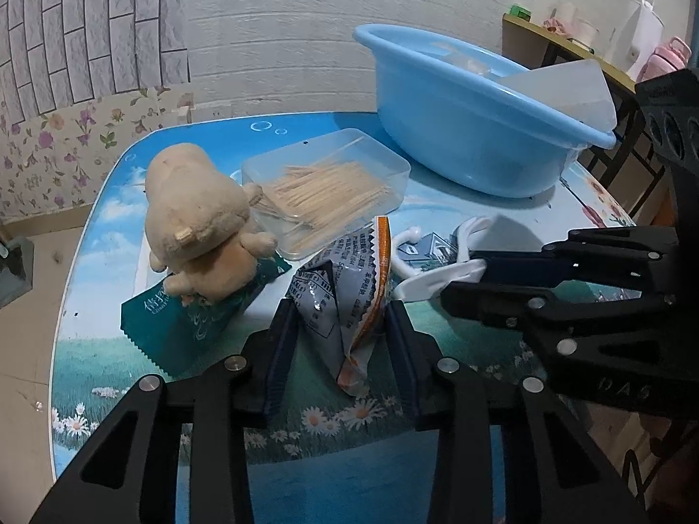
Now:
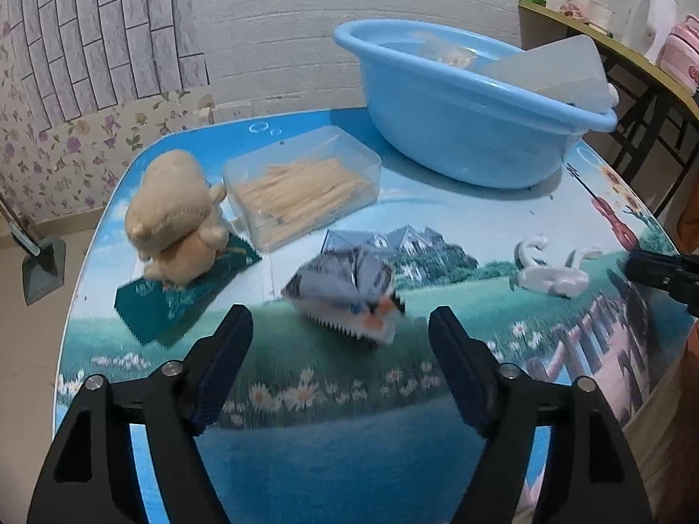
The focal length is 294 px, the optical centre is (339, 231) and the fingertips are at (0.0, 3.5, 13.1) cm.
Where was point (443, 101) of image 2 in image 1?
[469, 111]
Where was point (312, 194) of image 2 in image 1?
[340, 198]
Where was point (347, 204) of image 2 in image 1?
[375, 209]
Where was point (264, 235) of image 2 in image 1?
[292, 242]
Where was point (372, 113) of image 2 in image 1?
[384, 118]
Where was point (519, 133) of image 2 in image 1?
[531, 146]
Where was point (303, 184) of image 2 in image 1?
[329, 187]
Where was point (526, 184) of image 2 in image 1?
[530, 194]
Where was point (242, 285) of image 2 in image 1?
[269, 298]
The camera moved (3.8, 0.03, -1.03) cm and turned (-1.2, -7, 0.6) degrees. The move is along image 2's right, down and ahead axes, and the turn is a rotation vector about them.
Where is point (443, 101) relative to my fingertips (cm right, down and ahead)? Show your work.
Match in image 1: (469, 111)
Lens distortion: too large to triangulate
Depth by eye: about 15.2 cm
Right of the camera: about 6.0 cm
Down from the camera: about -7.6 cm
Offset = (right, down, depth) - fingertips = (6.0, -7.6, 15.2) - (0.0, 3.5, 13.1) = (6.0, -11.1, 2.1) cm
Would closing now pinch that exact spot? no
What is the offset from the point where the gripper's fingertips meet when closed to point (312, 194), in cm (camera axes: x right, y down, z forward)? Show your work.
Match in image 1: (340, 198)
Lens distortion: small
With the camera's turn undone = (340, 198) rotated by (1.2, 7, -0.6) degrees = (376, 191)
Shift in x = 376 - 312 = 64 px
Pixels from centre = 376 - 339 = 37 px
Depth = (focal length * move right - pixels from centre * move ahead) / shift = (294 * 3.8 - 37 * (-1.03)) / 64 = (1117.2 - (-38.11)) / 64 = 1155.31 / 64 = 18.1 cm
Right of the camera = (x - centre x) * depth / focal length = (312 - 339) * 18.1 / 294 = -1.7 cm
Down from the camera = (y - centre y) * depth / focal length = (194 - 231) * 18.1 / 294 = -2.3 cm
Offset = (right, down, depth) - fingertips = (-1.7, -2.3, 18.1) - (0.0, 3.5, 13.1) = (-1.7, -5.8, 5.0) cm
Would closing now pinch that exact spot? no
